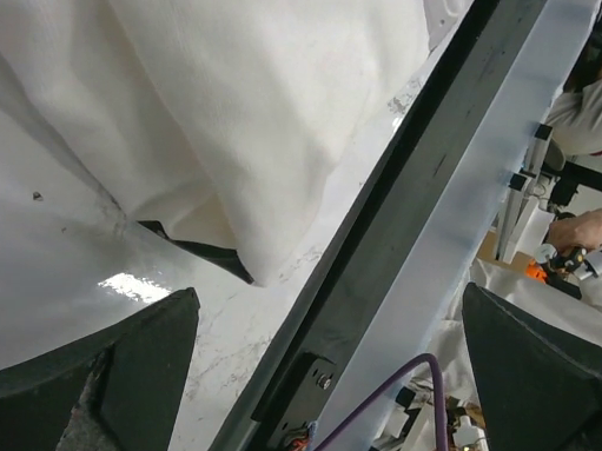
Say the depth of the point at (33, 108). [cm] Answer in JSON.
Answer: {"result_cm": 10.6}
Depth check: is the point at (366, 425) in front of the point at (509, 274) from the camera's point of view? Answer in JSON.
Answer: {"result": true}
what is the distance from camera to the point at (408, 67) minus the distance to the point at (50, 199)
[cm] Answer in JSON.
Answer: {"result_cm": 6.8}
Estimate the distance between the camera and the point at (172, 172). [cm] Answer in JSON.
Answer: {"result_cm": 13.7}
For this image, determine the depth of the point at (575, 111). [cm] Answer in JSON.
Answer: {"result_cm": 283.1}
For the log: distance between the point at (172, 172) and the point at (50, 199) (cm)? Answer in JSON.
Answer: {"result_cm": 3.3}
